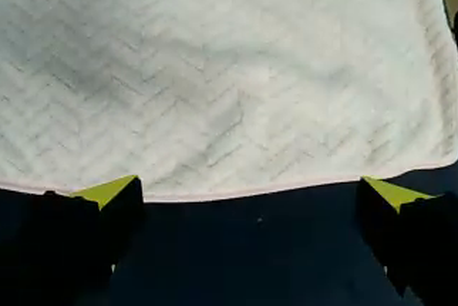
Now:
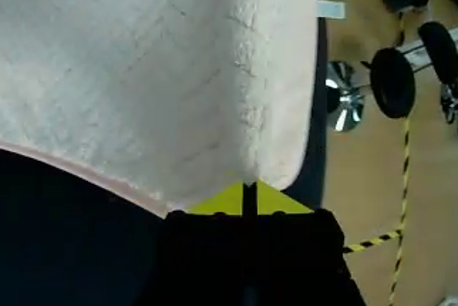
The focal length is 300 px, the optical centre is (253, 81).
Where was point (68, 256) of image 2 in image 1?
[197, 302]
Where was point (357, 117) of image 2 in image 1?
hidden
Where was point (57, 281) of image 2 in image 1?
out of view
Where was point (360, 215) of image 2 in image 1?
out of view
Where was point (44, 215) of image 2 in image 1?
[160, 258]
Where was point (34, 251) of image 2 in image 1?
[149, 303]
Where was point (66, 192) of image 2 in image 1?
[187, 224]
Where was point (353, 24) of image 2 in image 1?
out of view
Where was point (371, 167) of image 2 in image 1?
out of view
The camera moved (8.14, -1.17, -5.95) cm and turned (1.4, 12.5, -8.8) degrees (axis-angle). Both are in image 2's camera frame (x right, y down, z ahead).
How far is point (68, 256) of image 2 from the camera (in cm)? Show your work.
In image 1: (197, 302)
Lens distortion: too large to triangulate
Estimated depth ≈ 23.1 cm
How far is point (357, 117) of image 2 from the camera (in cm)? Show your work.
In image 1: hidden, so can't triangulate
Estimated depth ≈ 138.7 cm
